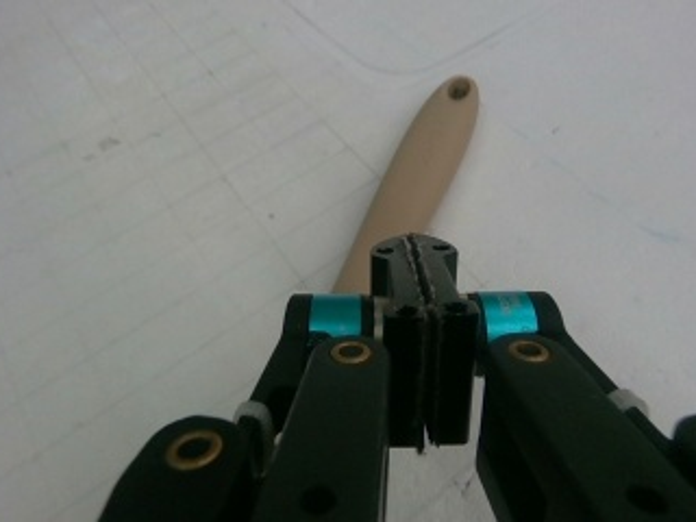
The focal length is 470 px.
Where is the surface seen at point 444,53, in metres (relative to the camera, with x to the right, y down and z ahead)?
(0.044, -0.095, 0.214)

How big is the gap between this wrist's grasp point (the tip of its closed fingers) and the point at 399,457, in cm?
5.4

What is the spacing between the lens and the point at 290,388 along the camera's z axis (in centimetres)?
7.2

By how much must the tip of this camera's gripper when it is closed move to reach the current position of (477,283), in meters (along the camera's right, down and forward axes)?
(0.032, 0.001, 0.046)

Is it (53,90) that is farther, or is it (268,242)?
(53,90)

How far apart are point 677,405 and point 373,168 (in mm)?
127

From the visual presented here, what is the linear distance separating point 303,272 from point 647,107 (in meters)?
0.156

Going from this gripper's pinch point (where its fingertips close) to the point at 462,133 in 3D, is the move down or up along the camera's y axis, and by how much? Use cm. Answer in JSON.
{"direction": "up", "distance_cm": 5.6}

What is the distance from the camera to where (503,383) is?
0.062m

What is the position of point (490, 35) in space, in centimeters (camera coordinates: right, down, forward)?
(6.7, -10.5, 21.8)

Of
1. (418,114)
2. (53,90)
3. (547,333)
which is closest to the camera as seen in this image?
(547,333)

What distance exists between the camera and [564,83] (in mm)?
200

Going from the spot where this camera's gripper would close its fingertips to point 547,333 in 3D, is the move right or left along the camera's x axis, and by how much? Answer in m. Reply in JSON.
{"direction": "right", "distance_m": 0.019}

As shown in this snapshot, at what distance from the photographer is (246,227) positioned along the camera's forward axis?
17.6cm

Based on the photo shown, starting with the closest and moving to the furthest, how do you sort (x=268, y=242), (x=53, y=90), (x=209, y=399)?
(x=209, y=399) < (x=268, y=242) < (x=53, y=90)

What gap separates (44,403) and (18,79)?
0.535ft

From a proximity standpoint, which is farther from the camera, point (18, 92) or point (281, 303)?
point (18, 92)

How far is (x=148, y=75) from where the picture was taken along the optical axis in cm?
22.1

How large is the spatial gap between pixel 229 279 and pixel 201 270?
0.037 feet

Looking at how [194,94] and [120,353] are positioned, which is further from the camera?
[194,94]

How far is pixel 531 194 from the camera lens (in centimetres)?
17.4

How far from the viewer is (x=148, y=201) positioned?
0.607 ft

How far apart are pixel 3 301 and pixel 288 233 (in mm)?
103

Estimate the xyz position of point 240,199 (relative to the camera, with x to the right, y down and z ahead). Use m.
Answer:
(-0.041, -0.024, 0.182)

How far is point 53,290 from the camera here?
0.555 feet

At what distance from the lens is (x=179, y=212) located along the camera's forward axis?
0.596 ft

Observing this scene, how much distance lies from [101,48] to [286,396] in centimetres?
23.2
